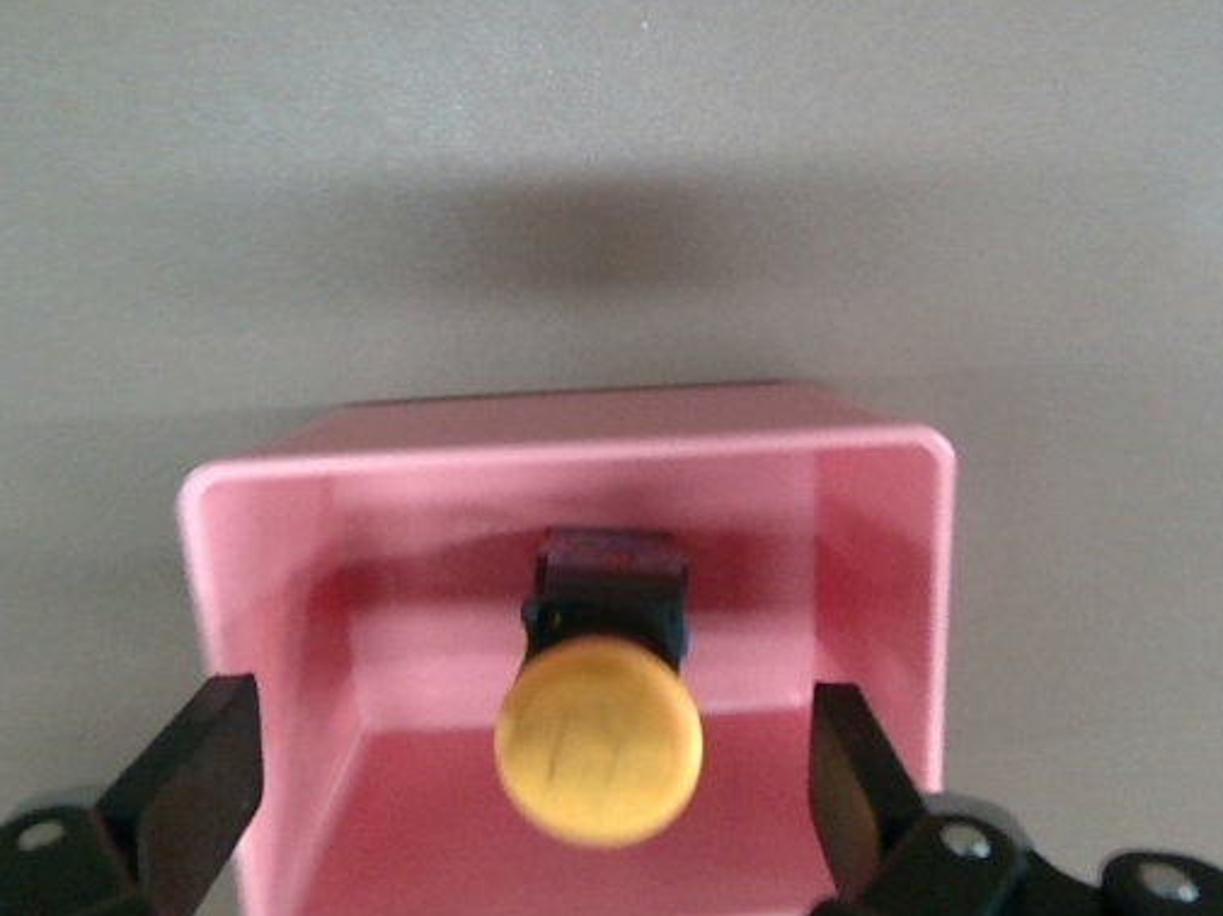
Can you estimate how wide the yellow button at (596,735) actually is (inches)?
Looks like 1.5in.
